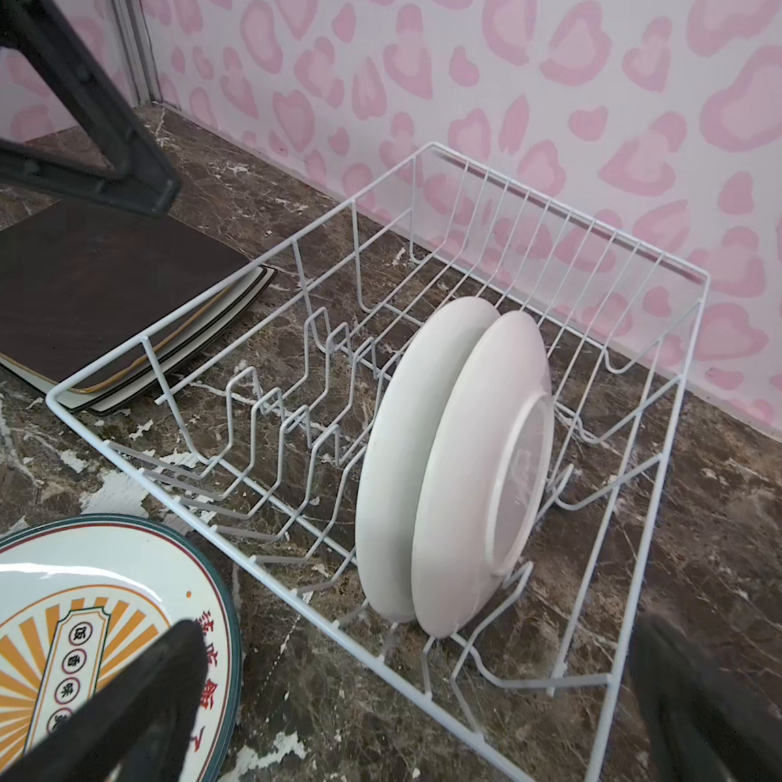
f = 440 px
Query: Judging by the picture, is the larger round plate at (x=23, y=631) right of the gripper or left of it?
Result: Left.
Query: The larger round plate at (x=23, y=631) doesn't move. Which direction in the frame, up or down, does the pale plate at (x=409, y=411) have to travel to reach it?
Result: Down.
Query: Which way along the image's horizontal axis does the larger round plate at (x=23, y=631) need to go to meet the pale plate at (x=409, y=411)? Reply with left or right.
Result: Right.
